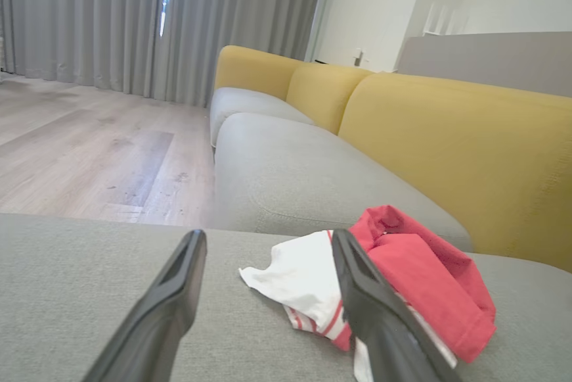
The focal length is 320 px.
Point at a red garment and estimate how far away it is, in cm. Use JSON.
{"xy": [428, 269], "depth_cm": 30.4}
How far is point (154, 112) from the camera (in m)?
2.767
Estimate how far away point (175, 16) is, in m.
3.123
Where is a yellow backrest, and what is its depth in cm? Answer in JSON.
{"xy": [530, 161], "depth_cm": 69.0}
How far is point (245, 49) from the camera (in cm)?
266.3
